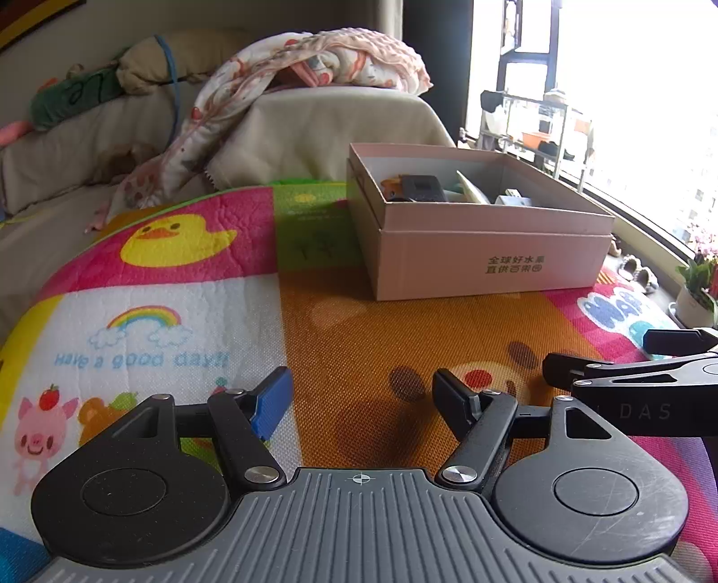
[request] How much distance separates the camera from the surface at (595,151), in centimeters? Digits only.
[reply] 167.2
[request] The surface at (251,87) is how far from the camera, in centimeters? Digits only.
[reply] 38.4
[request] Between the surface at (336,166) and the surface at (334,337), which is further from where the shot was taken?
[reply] surface at (336,166)
